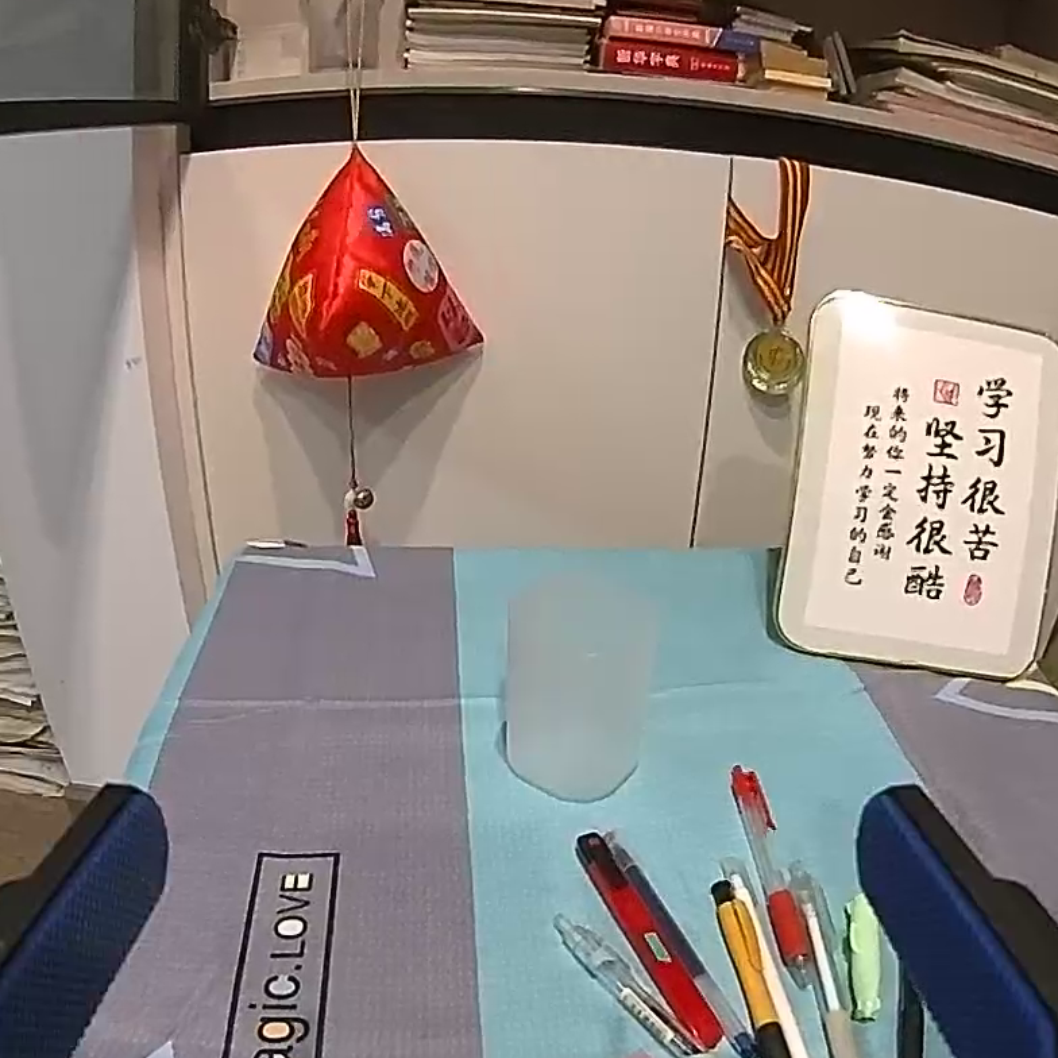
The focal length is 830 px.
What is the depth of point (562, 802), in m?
0.406
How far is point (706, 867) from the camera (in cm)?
36.9
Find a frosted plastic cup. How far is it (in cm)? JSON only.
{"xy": [580, 688], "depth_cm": 37.7}
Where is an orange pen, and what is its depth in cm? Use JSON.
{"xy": [752, 979], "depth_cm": 30.2}
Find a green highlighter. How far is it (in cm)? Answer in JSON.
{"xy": [867, 958], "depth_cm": 30.4}
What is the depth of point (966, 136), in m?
0.694
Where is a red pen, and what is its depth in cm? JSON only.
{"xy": [651, 938], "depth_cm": 32.4}
